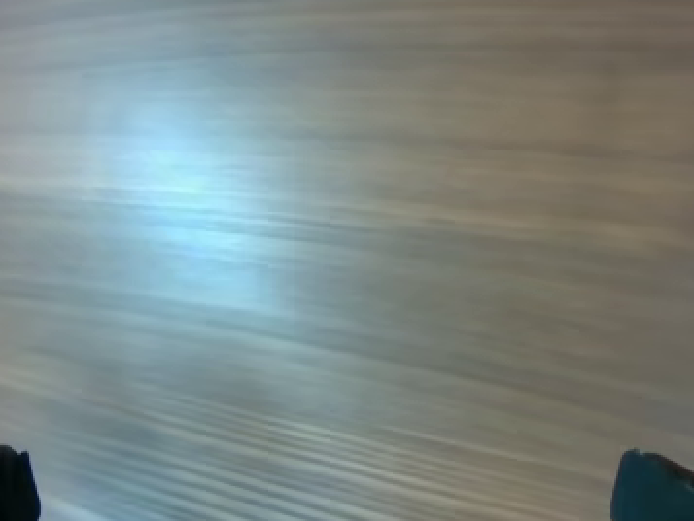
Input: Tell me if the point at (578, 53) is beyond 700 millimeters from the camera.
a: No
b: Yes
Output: a
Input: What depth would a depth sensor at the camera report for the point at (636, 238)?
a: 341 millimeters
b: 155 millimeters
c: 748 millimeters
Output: a
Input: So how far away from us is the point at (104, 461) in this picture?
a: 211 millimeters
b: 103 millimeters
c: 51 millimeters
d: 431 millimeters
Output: d
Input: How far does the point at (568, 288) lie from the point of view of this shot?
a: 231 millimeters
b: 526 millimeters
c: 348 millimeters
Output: c
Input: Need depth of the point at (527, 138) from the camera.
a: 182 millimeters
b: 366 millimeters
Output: b
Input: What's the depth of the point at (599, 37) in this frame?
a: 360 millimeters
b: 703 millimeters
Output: a
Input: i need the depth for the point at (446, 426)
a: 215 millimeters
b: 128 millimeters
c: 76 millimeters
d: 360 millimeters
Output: d
